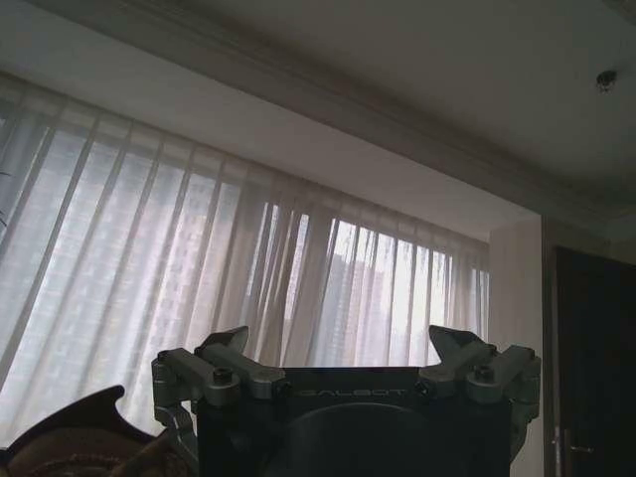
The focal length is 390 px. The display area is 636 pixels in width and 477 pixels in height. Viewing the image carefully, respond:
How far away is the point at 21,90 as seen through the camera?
2.15m

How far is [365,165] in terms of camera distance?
7.432ft

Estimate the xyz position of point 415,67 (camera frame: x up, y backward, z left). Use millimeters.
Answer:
(796, -1771, -435)

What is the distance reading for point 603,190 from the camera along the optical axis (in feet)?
8.26

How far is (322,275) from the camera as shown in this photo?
108.19 inches

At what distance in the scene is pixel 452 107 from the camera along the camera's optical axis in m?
2.00

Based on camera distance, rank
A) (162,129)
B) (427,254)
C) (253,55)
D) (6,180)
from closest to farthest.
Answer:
1. (253,55)
2. (6,180)
3. (162,129)
4. (427,254)

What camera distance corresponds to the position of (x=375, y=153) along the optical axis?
2.10 metres

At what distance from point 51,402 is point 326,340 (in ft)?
5.14

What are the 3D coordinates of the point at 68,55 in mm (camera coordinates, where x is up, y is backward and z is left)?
(840, -1743, 1130)

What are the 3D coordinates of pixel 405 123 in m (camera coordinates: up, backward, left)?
(0.630, -2.074, -0.456)

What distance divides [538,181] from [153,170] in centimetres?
237.7

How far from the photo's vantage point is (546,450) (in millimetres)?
2052

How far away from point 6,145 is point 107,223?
0.65 metres

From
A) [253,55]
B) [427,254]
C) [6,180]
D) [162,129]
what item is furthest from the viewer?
[427,254]

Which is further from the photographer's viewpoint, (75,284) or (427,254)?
(427,254)

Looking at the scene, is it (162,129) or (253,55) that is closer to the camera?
(253,55)

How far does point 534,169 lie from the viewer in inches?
95.08

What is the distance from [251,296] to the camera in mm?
2478

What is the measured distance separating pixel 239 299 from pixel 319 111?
4.051ft

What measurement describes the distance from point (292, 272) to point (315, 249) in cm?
24.2

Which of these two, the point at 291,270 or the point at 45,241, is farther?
the point at 291,270

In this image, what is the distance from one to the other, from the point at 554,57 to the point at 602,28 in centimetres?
17.7
